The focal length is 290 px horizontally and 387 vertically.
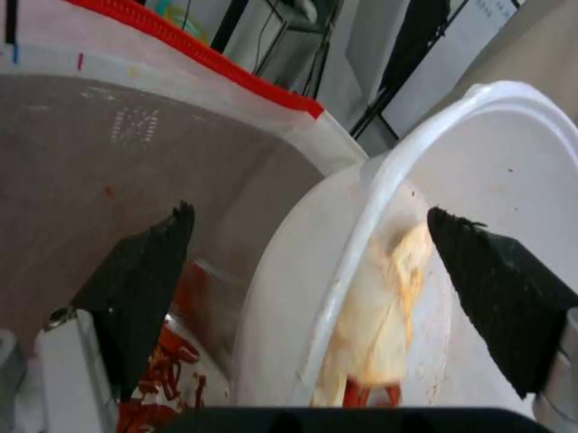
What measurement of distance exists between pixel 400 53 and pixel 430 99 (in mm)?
821

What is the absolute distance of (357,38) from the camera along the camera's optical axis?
4.696 feet

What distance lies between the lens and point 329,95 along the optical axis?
228.2 cm

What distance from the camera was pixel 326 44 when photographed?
212.2cm

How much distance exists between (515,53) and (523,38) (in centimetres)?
2.1

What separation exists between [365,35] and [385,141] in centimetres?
89.3

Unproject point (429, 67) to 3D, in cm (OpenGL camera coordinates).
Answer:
(89.2, 70.4, -185.4)

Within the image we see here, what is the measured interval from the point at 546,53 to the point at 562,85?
0.049 meters

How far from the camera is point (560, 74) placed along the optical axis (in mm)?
492

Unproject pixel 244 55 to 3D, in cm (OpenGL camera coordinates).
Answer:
(-21.9, 58.6, -143.4)

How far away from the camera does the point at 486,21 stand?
167.2 cm

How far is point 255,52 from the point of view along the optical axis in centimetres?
145.7

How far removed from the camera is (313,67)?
217.8cm

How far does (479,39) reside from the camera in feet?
5.637

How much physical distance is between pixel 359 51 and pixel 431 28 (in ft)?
1.032

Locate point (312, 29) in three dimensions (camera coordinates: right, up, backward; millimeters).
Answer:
(144, 860, -1807)

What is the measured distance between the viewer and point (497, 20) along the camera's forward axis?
5.447 feet
